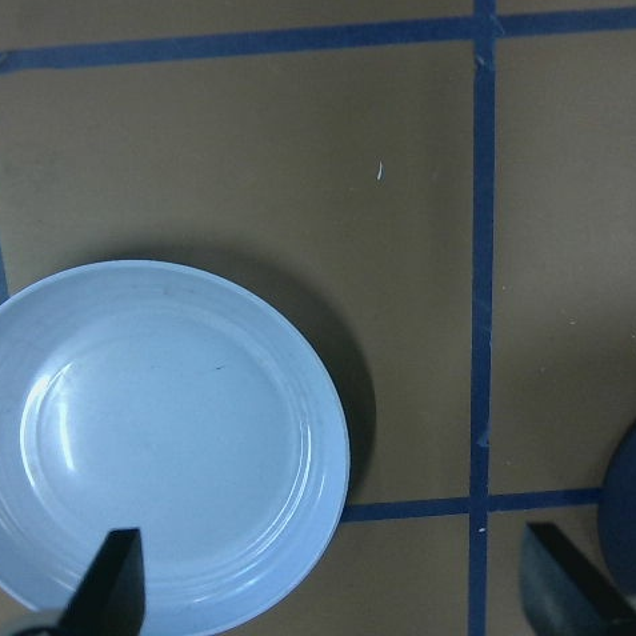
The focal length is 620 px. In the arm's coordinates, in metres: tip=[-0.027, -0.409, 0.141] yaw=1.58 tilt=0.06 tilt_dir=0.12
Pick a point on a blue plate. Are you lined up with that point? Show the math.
Blue plate: at (139, 438)
Going straight down, the gripper lands at: (304, 382)
Offset right in the picture ≈ -0.085 m
Offset up in the picture ≈ -0.031 m
Picture right, in the arm's axes = (cos(yaw), sin(yaw)) = (cos(1.58), sin(1.58)) = (-0.009, 1.000)
Picture up, in the arm's axes = (-sin(yaw), cos(yaw)) = (-1.000, -0.009)
Move = offset right × picture right + offset up × picture up = -0.085 × (-0.009, 1.000) + (-0.031) × (-1.000, -0.009) = (0.032, -0.085) m
New position = tip + move = (-0.027, -0.409) + (0.032, -0.085) = (0.005, -0.494) m
Length of the move = √(0.032² + (-0.085)²) = 0.091 m
Lined up (within 0.02 m)? 0.091 ≥ 0.02, so no
